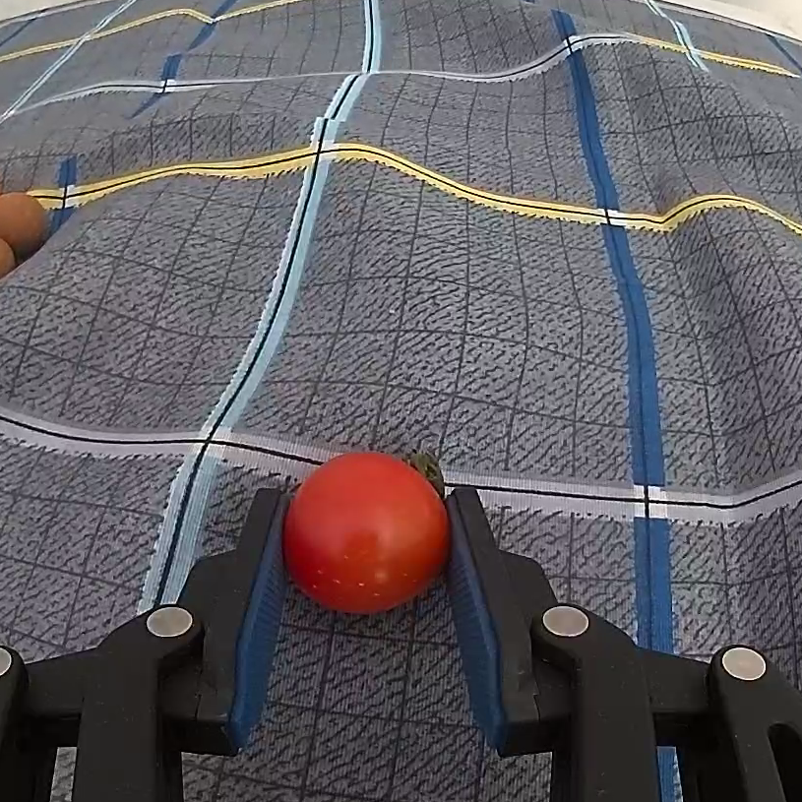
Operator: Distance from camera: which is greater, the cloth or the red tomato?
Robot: the cloth
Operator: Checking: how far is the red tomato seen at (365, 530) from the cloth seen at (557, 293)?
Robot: approximately 10.2 cm
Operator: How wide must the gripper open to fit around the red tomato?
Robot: approximately 3.1 cm
